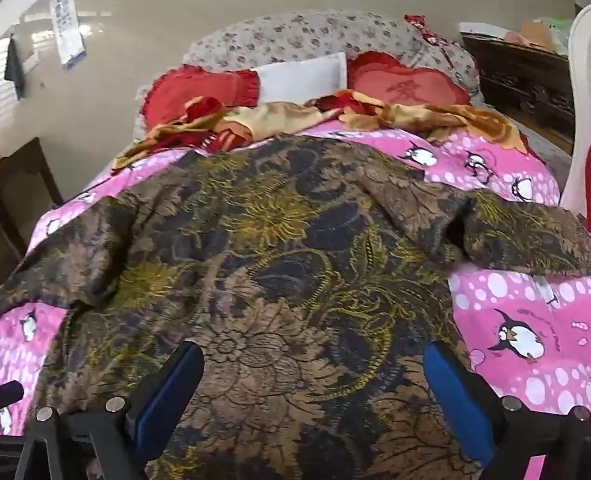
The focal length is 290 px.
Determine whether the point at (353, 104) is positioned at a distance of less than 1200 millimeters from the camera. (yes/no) Yes
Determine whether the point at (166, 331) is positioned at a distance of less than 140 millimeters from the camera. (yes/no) No
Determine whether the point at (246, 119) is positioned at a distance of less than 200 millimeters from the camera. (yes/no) No
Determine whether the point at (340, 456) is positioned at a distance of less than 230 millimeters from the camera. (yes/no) Yes
